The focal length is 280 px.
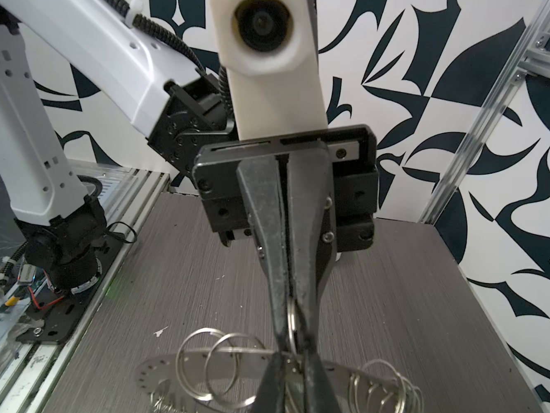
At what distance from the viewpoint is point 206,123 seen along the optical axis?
228 millimetres

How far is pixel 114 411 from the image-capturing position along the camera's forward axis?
1.165 ft

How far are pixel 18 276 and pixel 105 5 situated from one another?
409mm

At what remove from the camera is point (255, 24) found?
104mm

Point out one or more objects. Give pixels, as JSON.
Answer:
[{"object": "upright split ring", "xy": [291, 320]}]

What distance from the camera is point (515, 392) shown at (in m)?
0.42

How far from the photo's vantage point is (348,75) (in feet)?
1.93

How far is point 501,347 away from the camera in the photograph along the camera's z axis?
1.575ft

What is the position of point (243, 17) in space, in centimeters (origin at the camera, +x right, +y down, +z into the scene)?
(-1.1, -6.5, 10.4)

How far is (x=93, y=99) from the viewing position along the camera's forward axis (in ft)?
2.08

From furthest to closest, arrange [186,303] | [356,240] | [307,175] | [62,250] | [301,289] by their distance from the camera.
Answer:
1. [186,303]
2. [62,250]
3. [356,240]
4. [307,175]
5. [301,289]

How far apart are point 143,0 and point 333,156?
560 mm

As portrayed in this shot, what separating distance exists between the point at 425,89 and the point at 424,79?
0.02 m

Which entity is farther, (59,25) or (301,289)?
(59,25)

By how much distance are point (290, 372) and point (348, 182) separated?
100 millimetres

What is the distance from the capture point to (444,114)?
62.5cm

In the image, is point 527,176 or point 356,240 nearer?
point 356,240

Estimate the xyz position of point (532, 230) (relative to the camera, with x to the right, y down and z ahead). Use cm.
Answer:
(49.4, 4.2, 49.1)
